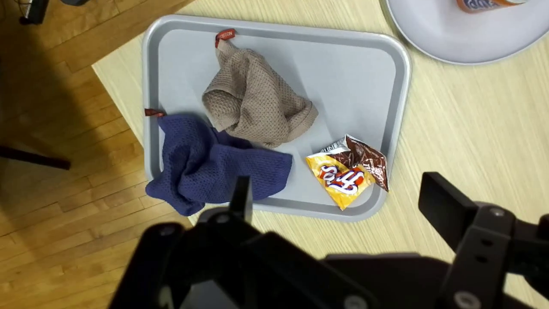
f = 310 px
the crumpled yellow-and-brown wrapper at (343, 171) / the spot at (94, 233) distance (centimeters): 146
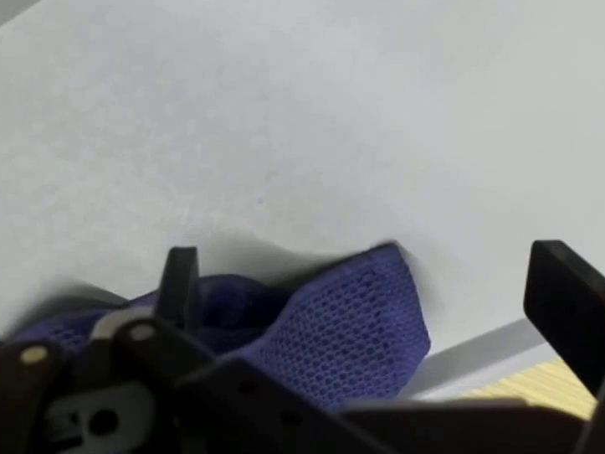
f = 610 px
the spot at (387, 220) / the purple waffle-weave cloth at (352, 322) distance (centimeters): 6
